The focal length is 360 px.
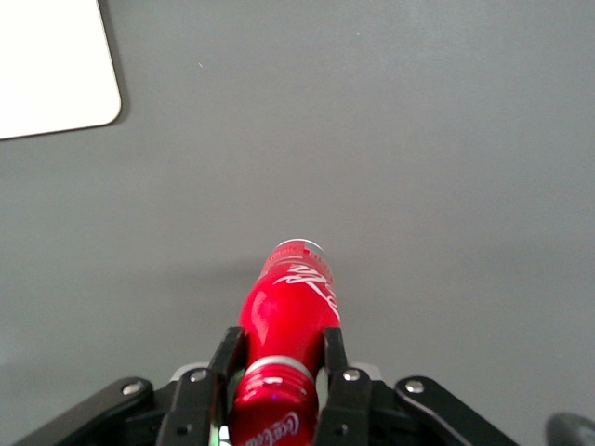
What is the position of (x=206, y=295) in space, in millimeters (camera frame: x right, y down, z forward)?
(-161, 121, 606)

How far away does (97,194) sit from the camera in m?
0.57

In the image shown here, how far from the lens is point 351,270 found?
0.58 meters

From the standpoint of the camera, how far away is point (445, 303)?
58.8cm

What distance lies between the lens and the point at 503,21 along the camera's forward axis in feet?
1.60

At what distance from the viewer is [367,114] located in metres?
0.53

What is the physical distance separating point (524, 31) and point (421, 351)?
51.1 cm

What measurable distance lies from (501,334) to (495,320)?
0.03 metres

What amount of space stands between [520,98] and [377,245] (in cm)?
29.5

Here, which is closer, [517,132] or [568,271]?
[517,132]

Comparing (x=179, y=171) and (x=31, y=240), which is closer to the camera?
(x=179, y=171)

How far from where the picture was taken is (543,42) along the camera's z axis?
0.49 meters

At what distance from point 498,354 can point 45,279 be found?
2.594 feet

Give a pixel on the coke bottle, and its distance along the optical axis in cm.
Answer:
(286,321), 14.4 cm

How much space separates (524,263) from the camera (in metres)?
0.57

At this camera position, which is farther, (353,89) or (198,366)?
(353,89)

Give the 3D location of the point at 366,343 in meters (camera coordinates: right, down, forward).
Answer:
(0.111, 0.205, 0.612)

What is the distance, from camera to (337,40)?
504mm
